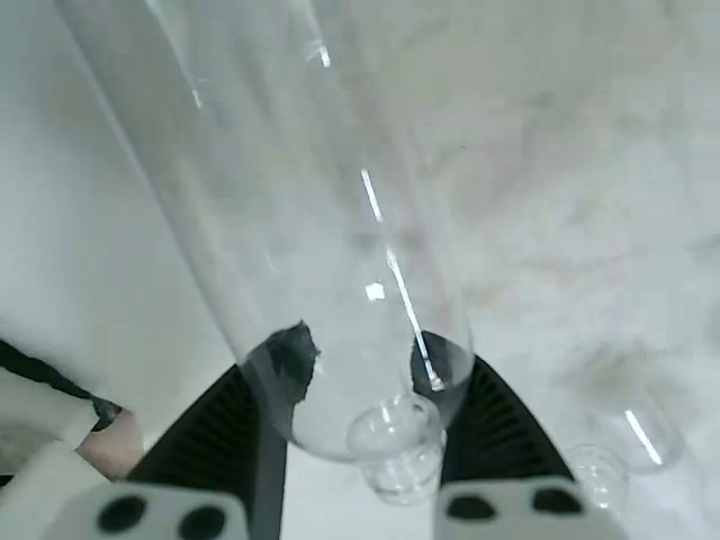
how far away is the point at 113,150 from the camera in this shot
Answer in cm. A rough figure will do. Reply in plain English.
In this image, the depth of the point at 113,150 is roughly 15 centimeters.

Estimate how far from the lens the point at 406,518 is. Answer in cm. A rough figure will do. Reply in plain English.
The camera depth at the point at 406,518 is 21 centimeters.

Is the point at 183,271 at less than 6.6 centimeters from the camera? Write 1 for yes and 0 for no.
0

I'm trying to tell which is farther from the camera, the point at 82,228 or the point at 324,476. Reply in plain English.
Of the point at 82,228 and the point at 324,476, the one with the larger depth is the point at 324,476.

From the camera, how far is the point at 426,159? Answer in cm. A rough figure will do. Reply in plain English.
The distance between the lens and the point at 426,159 is 14 centimeters.

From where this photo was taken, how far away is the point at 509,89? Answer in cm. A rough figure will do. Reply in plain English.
Seen from the camera, the point at 509,89 lies at a depth of 13 centimeters.

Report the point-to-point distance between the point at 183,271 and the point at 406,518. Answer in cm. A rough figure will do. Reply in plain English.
The vector from the point at 183,271 to the point at 406,518 has a length of 13 centimeters.

